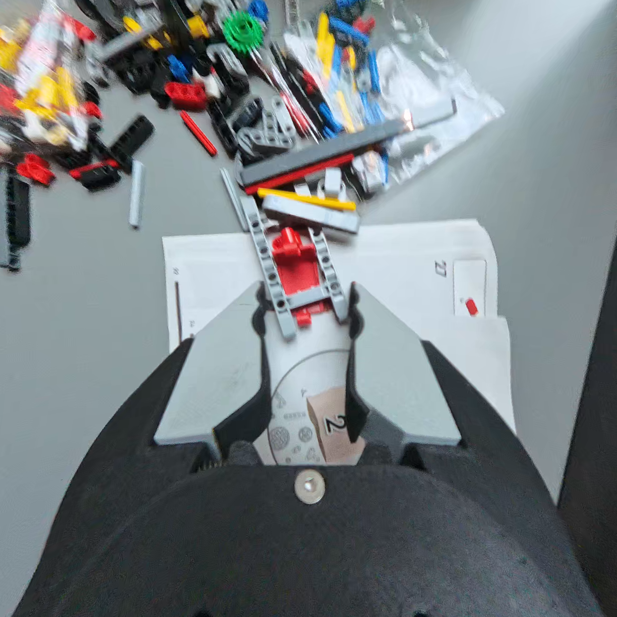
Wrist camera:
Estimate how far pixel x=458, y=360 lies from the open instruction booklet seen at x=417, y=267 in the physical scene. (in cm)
Roughly 6.0 cm in a straight line.
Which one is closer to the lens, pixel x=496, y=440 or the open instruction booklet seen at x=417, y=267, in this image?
Pixel x=496, y=440 is in front.
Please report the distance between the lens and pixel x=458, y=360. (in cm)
Close to 15.1 cm.
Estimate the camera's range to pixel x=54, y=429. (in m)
Around 0.166 m.
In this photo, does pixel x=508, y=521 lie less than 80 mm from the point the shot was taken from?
Yes
